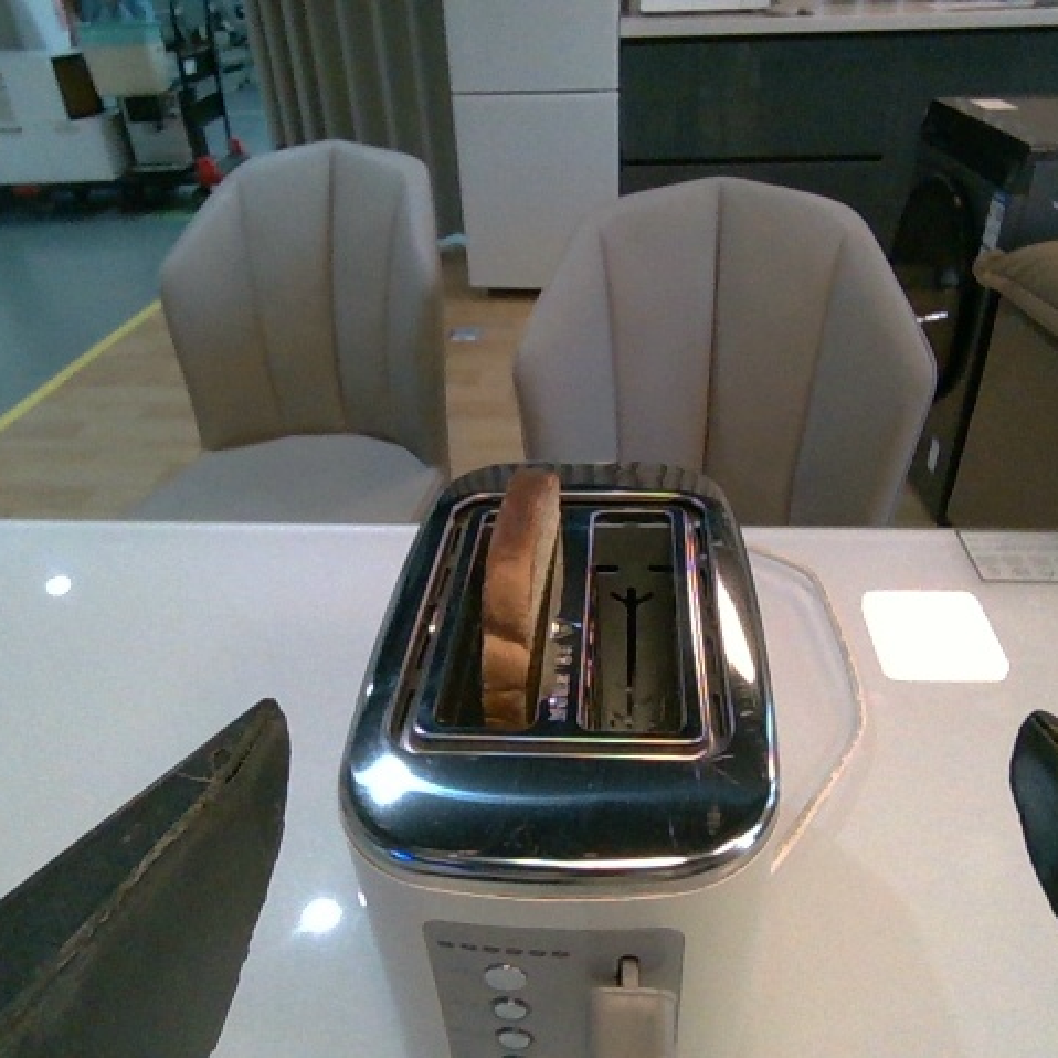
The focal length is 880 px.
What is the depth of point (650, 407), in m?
1.128
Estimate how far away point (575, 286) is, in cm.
104.0
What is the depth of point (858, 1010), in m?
0.416
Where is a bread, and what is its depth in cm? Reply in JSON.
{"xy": [524, 557], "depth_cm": 34.4}
